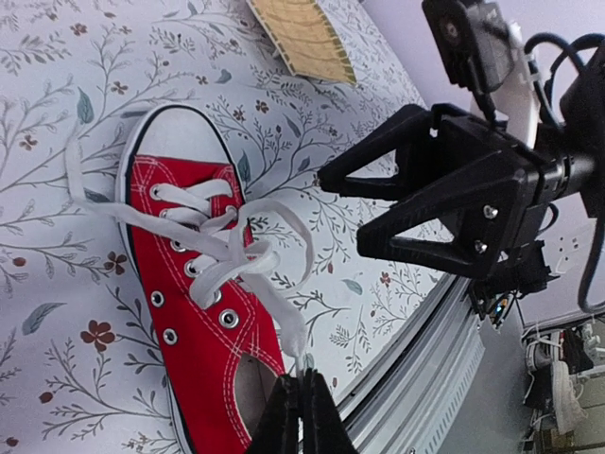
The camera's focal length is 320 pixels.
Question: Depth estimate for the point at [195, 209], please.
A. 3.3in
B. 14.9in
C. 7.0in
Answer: C

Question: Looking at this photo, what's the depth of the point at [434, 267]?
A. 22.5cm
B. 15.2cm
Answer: B

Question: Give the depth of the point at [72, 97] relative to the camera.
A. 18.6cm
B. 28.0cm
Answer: A

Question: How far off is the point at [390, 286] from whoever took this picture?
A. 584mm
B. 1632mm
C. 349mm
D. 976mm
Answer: C

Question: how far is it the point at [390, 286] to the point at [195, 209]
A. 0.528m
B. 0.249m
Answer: B

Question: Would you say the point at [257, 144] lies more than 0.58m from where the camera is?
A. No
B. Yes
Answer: A

